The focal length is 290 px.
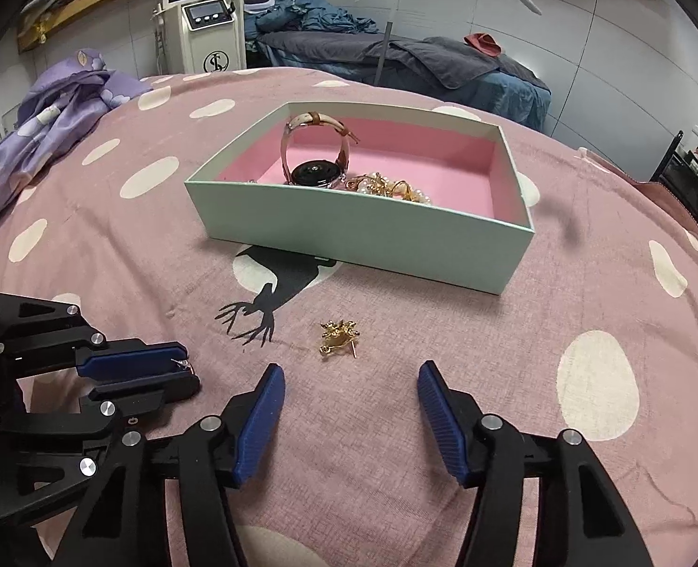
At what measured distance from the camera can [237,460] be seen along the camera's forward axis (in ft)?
0.21

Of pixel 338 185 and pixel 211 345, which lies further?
pixel 338 185

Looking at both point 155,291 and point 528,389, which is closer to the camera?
point 528,389

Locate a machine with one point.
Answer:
(208, 27)

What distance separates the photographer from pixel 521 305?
0.471 ft

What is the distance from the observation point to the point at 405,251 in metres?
0.15

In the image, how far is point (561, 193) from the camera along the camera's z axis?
215mm

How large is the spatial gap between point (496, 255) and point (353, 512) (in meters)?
0.13

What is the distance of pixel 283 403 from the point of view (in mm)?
114

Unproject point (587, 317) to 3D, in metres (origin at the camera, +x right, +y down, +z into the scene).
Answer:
(0.146, 0.020, 0.132)

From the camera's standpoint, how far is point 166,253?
170 millimetres

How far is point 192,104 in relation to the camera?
35.8cm

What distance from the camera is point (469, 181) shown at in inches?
8.70

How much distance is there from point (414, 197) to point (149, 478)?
0.21 m

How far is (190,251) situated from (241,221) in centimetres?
4.6

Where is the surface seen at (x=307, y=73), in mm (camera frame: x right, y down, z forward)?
(-78, -385, 425)

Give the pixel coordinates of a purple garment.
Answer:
(57, 112)

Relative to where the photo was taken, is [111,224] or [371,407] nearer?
[371,407]

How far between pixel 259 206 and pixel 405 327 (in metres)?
0.10
